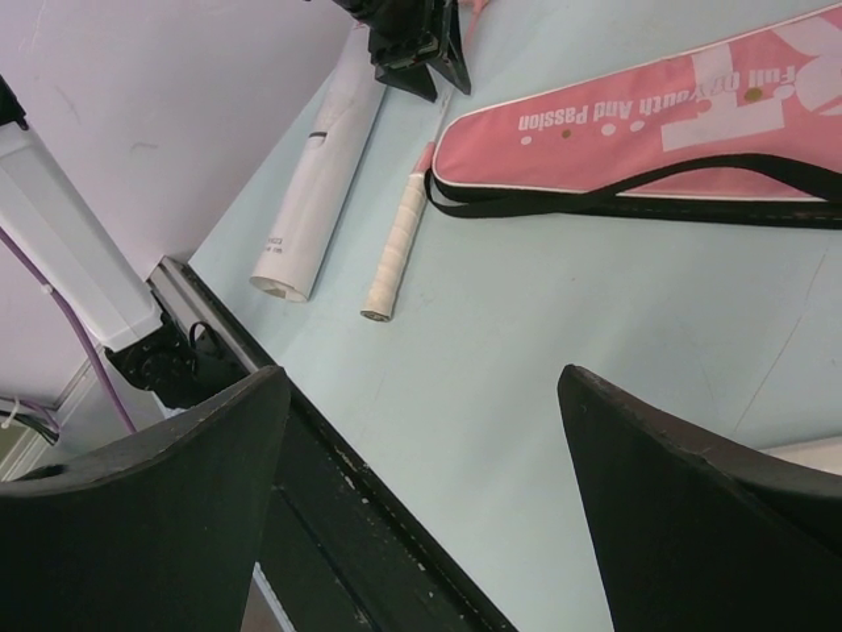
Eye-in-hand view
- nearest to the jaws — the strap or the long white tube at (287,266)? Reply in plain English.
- The strap sits closer.
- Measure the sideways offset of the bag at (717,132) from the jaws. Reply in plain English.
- 0.229m right, approximately.
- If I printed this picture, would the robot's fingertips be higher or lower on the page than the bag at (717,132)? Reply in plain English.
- In the picture, the robot's fingertips appear lower than the bag at (717,132).
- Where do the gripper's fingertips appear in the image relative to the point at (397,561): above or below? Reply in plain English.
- The gripper's fingertips appear above the point at (397,561) in the image.
